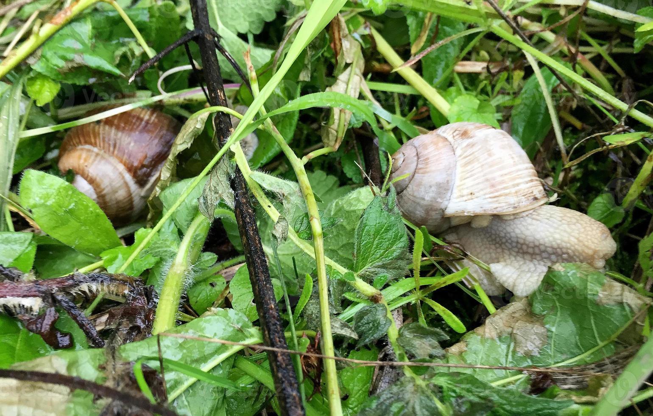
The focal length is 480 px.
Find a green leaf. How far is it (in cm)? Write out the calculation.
Pixel: (350, 106)
Edges: (250, 123), (416, 129)
Size in the image = sqrt((416 - 250)**2 + (129 - 123)**2) = 166 px
Real size ~ 4.5 cm
Distance = focal length * real size / size in the image = 480 * 4.5 / 166 = 13.0 cm
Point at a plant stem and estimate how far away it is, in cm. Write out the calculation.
Pixel: (179, 274)
Edges: (154, 334), (202, 215)
Size in the image = sqrt((202 - 154)**2 + (334 - 215)**2) = 128 px
Real size ~ 3.4 cm
Distance = focal length * real size / size in the image = 480 * 3.4 / 128 = 12.8 cm
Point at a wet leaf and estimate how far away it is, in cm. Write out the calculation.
Pixel: (552, 324)
Edges: (445, 360), (643, 297)
Size in the image = sqrt((643 - 445)**2 + (360 - 297)**2) = 208 px
Real size ~ 5.3 cm
Distance = focal length * real size / size in the image = 480 * 5.3 / 208 = 12.2 cm
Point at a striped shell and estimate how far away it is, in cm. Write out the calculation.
Pixel: (464, 176)
Edges: (393, 177), (537, 175)
Size in the image = sqrt((537 - 393)**2 + (177 - 175)**2) = 144 px
Real size ~ 4.6 cm
Distance = focal length * real size / size in the image = 480 * 4.6 / 144 = 15.3 cm
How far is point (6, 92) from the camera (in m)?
0.155
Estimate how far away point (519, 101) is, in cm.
17.1
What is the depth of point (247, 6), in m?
0.175
